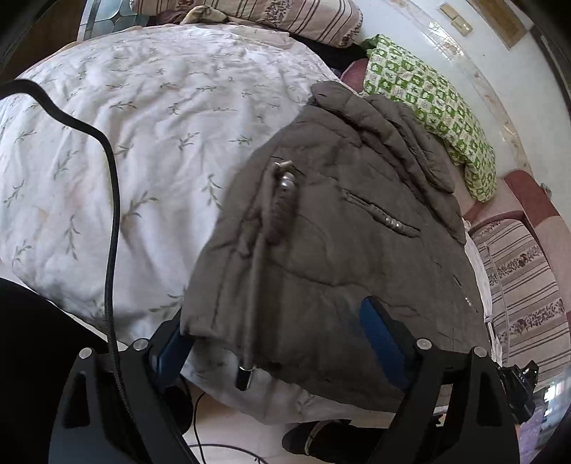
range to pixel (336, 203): 16 cm
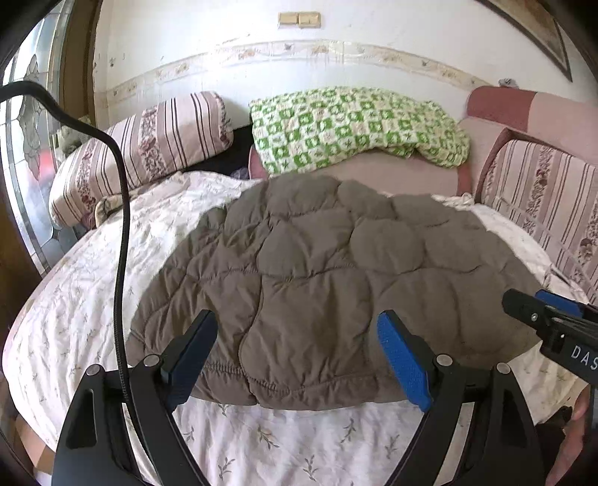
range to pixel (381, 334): 10 cm
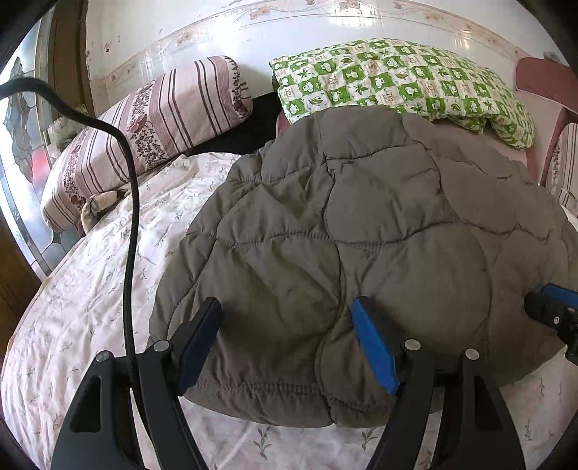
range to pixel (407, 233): 12 cm
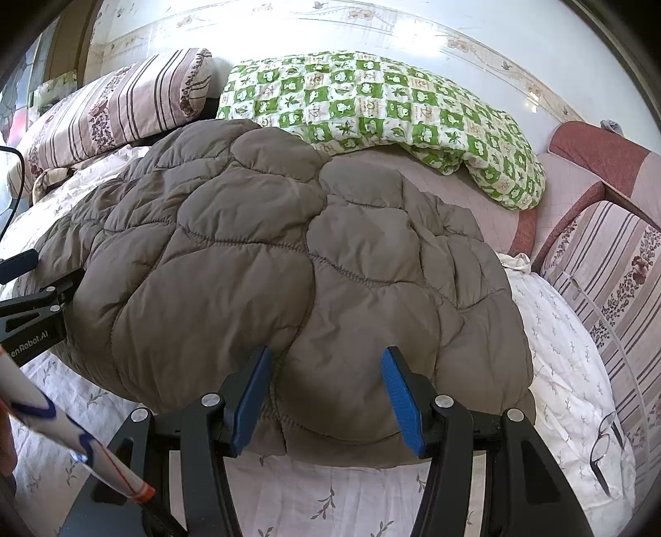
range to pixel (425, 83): 32 cm
